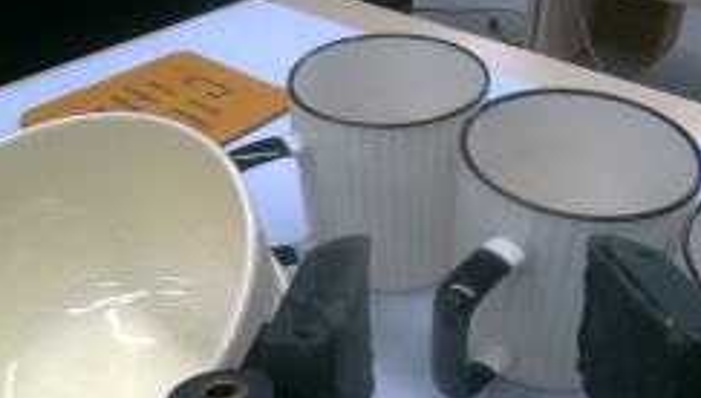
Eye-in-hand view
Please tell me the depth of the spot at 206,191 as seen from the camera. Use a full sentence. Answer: The distance from the camera to the spot at 206,191 is 18.7 cm.
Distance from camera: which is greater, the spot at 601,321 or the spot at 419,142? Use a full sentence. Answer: Of the spot at 601,321 and the spot at 419,142, the one with the larger depth is the spot at 419,142.
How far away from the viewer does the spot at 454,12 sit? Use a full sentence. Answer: The spot at 454,12 lies at roughly 237.7 cm from the camera.
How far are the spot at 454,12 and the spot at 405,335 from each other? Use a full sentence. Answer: A string stretched from the spot at 454,12 to the spot at 405,335 would measure 226.3 cm.
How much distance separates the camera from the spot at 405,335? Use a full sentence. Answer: The camera sees the spot at 405,335 at a depth of 27.8 cm.
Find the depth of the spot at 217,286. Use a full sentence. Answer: The range from the camera to the spot at 217,286 is 20.3 cm.
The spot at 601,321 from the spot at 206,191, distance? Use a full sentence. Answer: Going straight from the spot at 601,321 to the spot at 206,191 covers 12.7 cm.
